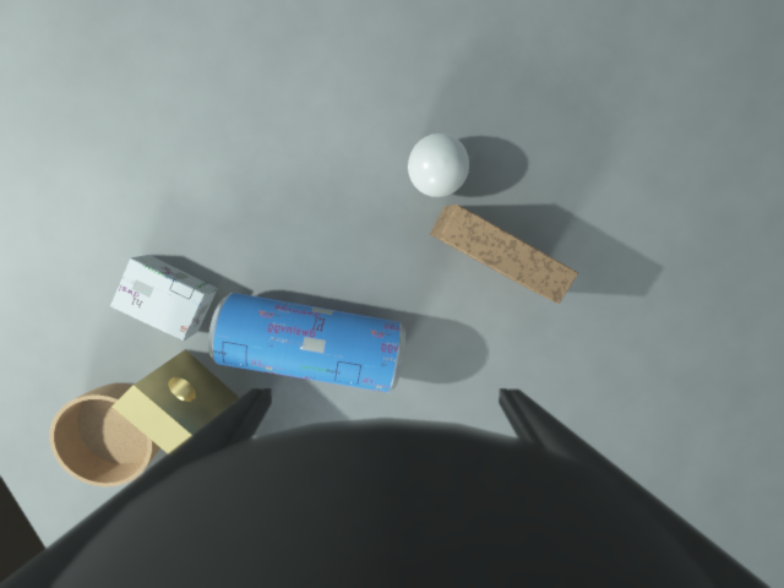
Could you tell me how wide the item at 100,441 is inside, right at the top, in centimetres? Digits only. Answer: 7.0
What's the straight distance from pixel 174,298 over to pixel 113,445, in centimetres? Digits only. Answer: 14.6
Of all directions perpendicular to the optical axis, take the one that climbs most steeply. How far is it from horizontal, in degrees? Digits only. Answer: 11
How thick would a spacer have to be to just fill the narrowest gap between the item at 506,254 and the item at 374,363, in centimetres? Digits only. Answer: 6.7
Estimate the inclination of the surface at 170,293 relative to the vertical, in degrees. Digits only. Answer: 90
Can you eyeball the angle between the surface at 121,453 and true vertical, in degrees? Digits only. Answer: 90
